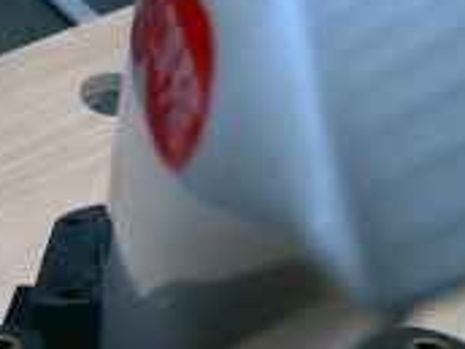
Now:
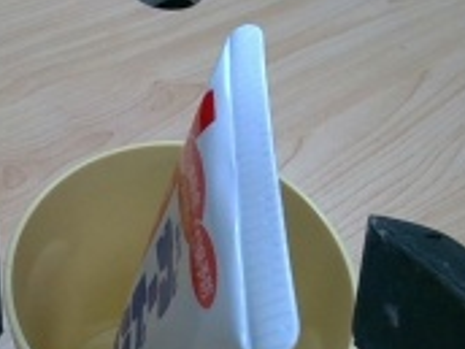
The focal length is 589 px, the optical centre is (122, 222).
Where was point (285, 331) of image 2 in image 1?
moved
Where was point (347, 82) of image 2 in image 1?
hidden
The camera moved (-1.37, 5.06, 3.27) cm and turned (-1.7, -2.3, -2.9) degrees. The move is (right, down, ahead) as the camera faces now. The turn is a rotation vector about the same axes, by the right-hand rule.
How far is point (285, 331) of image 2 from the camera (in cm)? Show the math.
Match in image 1: it moved, so can't triangulate
Depth by eye ≈ 6.9 cm
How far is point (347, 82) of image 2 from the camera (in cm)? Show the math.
Match in image 1: hidden, so can't triangulate
Depth by eye ≈ 35.0 cm
